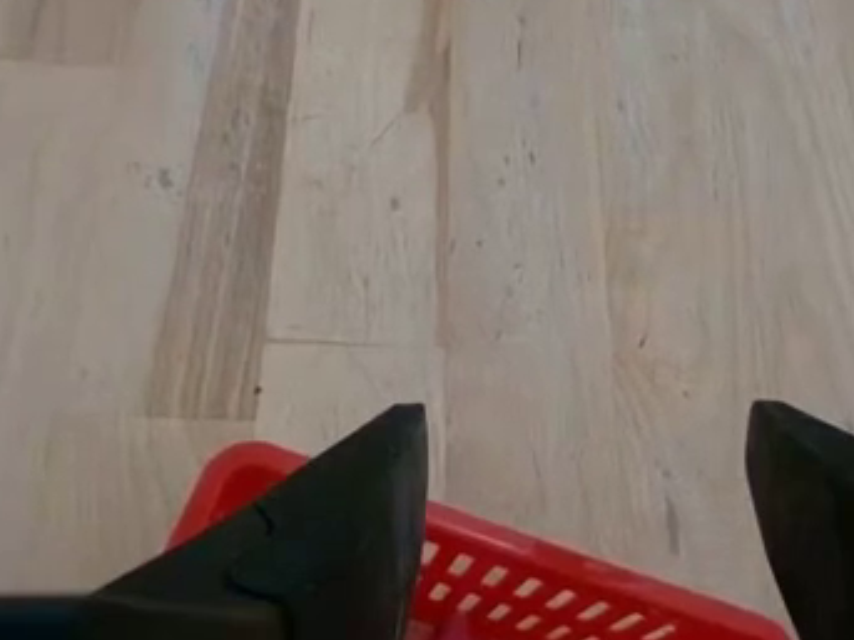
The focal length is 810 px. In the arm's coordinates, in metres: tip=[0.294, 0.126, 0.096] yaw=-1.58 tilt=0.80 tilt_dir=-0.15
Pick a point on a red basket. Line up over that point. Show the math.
Red basket: at (531, 606)
Where the gripper would land: (492, 536)
Error right in the image ≈ 0.004 m
Error up in the image ≈ -0.018 m
Image right, in the arm's axes = (cos(yaw), sin(yaw)) = (cos(-1.58), sin(-1.58)) = (-0.009, -1.000)
Image up, in the arm's axes = (-sin(yaw), cos(yaw)) = (1.000, -0.009)
Move = error right × image right + error up × image up = 0.004 × (-0.009, -1.000) + (-0.018) × (1.000, -0.009) = (-0.018, -0.004) m
Goal = tip + move = (0.294, 0.126) + (-0.018, -0.004) = (0.276, 0.122) m
Length of the move = √((-0.018)² + (-0.004)²) = 0.018 m
Lined up already (within 0.02 m)? 0.018 < 0.02, so yes
